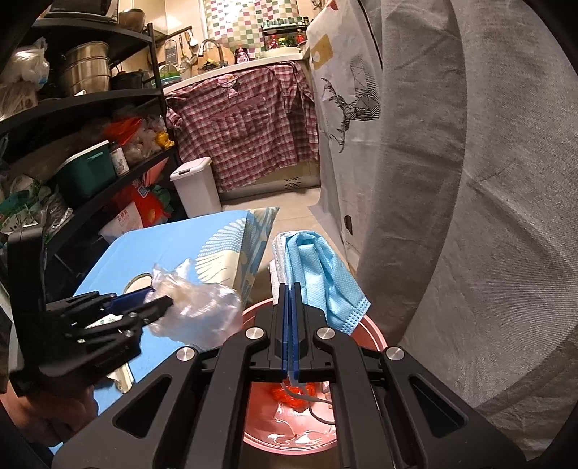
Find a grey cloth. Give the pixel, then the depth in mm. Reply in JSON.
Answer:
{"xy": [469, 180], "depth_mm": 151}

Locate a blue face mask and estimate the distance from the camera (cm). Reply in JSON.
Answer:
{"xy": [325, 274], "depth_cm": 13.8}

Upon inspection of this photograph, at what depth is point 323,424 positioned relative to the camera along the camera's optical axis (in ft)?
1.07

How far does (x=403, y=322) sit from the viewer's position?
316 mm

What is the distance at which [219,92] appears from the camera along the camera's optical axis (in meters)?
0.96

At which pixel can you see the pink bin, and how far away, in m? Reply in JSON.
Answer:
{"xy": [372, 335], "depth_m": 0.278}

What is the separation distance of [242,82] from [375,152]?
0.97m

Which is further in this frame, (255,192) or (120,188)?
(255,192)

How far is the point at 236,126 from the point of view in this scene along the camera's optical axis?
107.6cm

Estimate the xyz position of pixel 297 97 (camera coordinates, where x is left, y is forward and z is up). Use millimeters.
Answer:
(-44, 977, 711)

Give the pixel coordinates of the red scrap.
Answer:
(287, 399)

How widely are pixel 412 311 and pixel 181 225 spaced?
1.868 feet

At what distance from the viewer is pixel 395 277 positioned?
0.976 ft

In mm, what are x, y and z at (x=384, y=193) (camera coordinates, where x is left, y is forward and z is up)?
(-123, 263, 55)

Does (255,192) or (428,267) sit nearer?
(428,267)

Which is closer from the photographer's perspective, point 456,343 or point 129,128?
point 456,343

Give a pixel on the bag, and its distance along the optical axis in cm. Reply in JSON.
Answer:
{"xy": [195, 318], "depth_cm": 15.6}

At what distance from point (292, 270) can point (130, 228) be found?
0.89 meters

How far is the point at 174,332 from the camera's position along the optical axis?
0.16m

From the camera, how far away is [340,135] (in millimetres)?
449

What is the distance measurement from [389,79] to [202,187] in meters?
1.04

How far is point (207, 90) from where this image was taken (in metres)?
0.94
